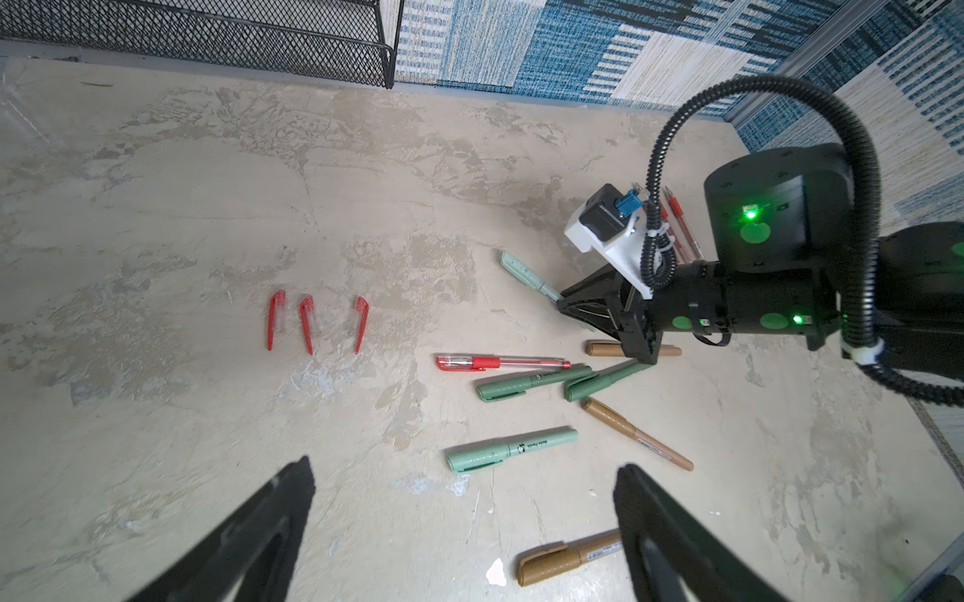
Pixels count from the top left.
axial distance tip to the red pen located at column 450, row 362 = 207 mm
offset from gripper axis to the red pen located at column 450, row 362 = left: 10 mm; down: 120 mm
